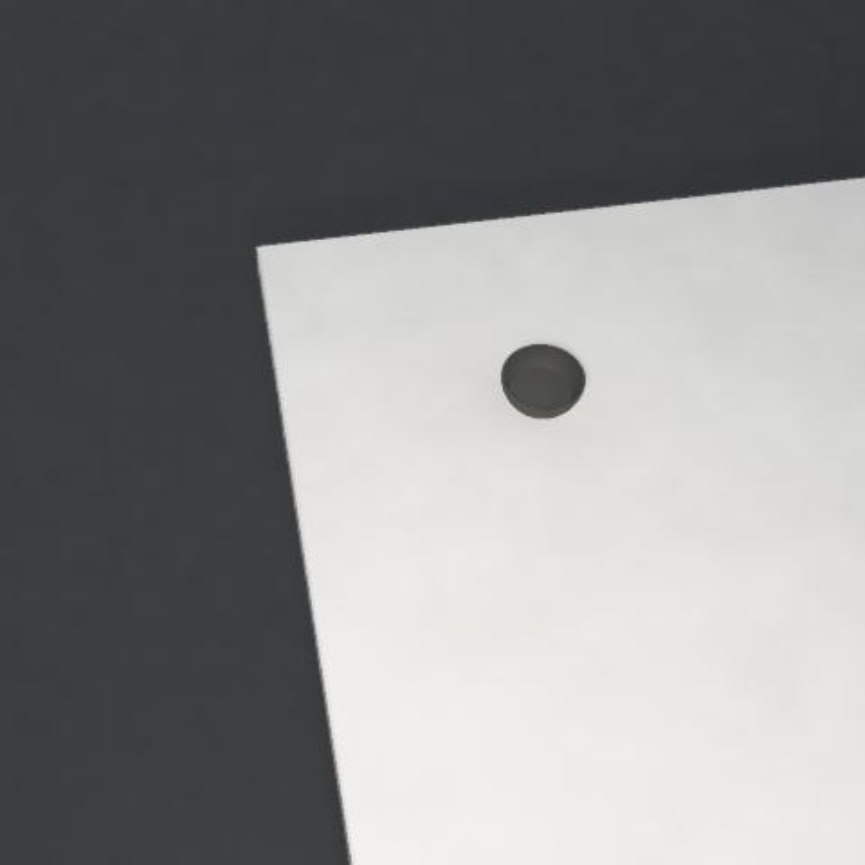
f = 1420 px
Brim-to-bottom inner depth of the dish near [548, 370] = 17 millimeters
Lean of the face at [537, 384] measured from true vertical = 90 deg
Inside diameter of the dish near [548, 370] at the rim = 53 millimeters
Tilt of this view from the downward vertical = 35 deg
